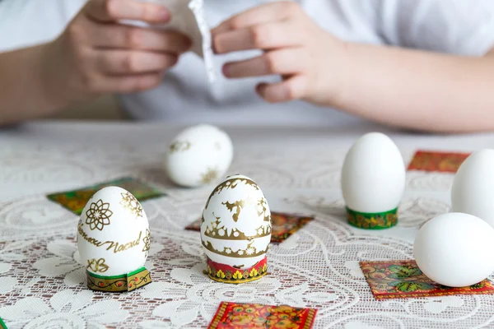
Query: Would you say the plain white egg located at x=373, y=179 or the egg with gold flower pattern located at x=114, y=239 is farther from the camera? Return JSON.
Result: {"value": "plain white egg"}
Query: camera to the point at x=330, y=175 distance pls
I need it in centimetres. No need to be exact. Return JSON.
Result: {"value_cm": 71}
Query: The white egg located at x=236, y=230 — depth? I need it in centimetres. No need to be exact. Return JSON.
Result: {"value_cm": 51}
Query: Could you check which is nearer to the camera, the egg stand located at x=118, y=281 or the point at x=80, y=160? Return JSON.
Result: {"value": "egg stand located at x=118, y=281"}
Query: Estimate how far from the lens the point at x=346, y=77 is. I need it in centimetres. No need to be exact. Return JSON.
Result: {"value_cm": 80}
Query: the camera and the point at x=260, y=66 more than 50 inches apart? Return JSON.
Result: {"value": false}
